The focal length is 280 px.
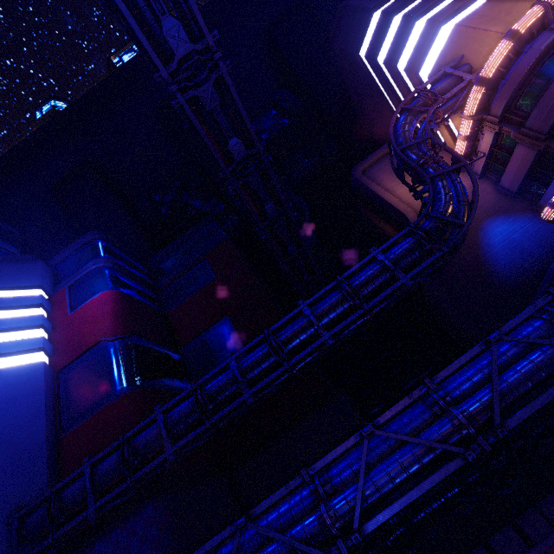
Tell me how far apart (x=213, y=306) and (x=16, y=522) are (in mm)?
19384

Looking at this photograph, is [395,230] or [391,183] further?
[395,230]

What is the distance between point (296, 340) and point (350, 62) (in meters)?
29.7

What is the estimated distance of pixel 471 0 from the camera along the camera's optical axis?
2103 cm

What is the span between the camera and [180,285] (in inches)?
1312

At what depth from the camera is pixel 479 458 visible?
9.73 metres

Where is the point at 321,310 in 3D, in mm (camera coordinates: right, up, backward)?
(2444, -1827, -15188)

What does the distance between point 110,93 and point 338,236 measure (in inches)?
1913

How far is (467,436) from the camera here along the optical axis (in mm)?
8250

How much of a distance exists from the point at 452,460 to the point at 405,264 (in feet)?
31.3

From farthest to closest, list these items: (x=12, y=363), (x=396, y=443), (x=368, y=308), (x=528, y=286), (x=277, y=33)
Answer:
(x=277, y=33) → (x=12, y=363) → (x=528, y=286) → (x=368, y=308) → (x=396, y=443)

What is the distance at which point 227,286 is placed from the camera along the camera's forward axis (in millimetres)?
30500

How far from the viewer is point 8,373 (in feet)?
68.3

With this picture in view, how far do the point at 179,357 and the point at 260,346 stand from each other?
53.6 ft

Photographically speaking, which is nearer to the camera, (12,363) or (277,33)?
(12,363)

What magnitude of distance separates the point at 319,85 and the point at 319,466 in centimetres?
6117

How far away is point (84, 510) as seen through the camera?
16547mm

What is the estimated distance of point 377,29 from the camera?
25.0m

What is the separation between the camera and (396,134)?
63.2 feet

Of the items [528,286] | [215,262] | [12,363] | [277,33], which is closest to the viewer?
[528,286]

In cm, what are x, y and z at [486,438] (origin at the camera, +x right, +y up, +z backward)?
(602, -465, -797)

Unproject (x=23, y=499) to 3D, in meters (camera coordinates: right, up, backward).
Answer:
(-15.05, -13.20, -16.47)

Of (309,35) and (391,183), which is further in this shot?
(309,35)
